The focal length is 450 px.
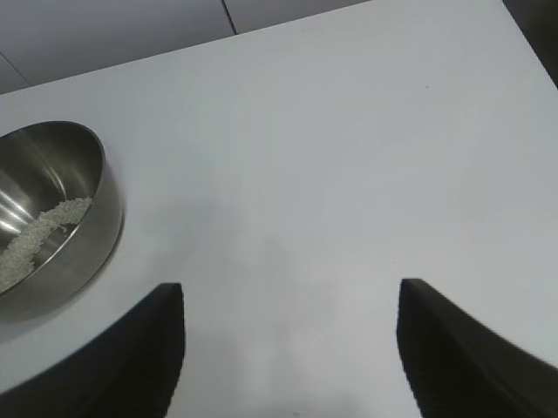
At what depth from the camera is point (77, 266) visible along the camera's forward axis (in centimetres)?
38.2

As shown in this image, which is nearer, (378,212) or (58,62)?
(378,212)

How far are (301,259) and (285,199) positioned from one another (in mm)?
68

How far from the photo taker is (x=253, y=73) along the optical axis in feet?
1.86

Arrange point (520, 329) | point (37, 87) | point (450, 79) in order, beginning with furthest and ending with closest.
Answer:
point (37, 87) → point (450, 79) → point (520, 329)

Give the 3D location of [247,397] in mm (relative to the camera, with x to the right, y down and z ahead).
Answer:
(-24, 138, 312)

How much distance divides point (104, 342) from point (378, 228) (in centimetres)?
30.6

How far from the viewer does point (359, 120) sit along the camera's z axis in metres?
0.46

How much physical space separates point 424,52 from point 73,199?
1.380 ft

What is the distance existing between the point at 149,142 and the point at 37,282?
0.717 feet

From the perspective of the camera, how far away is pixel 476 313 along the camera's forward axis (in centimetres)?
30.9

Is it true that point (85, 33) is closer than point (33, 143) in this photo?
No

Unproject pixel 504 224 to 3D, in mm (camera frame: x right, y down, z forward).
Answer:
(171, 19, 347)

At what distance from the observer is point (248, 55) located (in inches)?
23.53

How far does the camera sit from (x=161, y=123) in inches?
21.48

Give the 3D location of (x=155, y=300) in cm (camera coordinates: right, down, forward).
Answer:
(-3.0, 2.4, 10.7)

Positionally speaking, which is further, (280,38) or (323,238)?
(280,38)

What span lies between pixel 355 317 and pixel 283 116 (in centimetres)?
25.1

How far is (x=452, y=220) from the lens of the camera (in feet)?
1.18

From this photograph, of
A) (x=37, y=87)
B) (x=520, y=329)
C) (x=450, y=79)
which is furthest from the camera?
(x=37, y=87)

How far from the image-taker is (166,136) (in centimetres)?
52.7

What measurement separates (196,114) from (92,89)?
0.20 metres

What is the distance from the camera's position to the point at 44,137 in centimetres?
47.3
